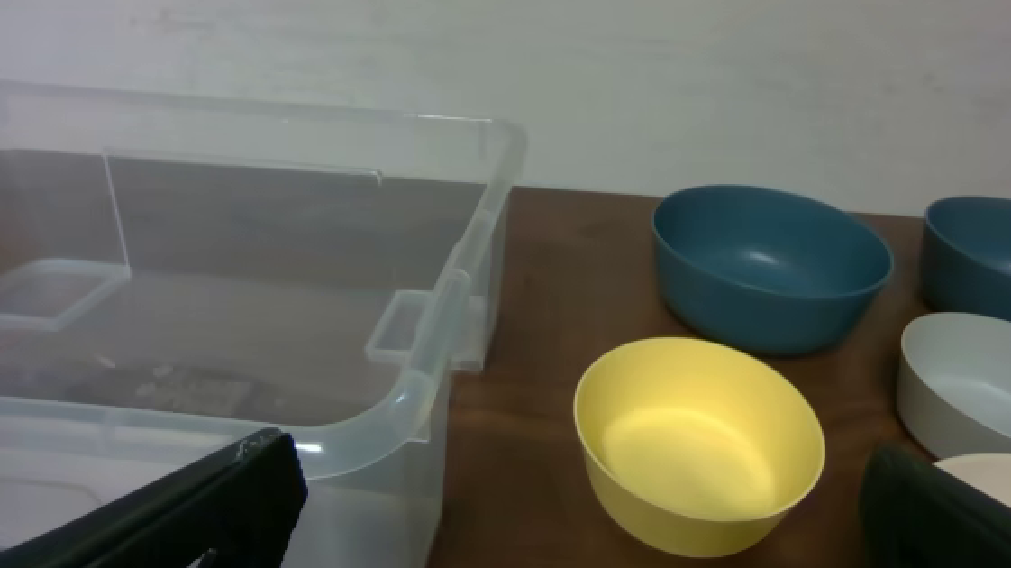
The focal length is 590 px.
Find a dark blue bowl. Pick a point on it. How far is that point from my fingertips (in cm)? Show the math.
Where the fingertips would meet: pixel (570, 486), depth ≈ 9.5 cm
Dark blue bowl: pixel (775, 267), depth ≈ 48.8 cm
Ahead = object depth − fingertip depth = 48.8 − 9.5 = 39.3 cm
Right of the fingertips ≈ 17.1 cm
Down from the fingertips ≈ -3.8 cm
Straight-line distance = √(ahead² + right² + down²) = √(39.3² + 17.1² + (-3.8)²) = 43.0 cm
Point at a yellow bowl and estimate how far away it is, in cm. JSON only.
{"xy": [698, 428], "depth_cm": 33.1}
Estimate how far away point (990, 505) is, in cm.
7.0
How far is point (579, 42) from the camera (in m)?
0.536
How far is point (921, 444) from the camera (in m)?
0.329
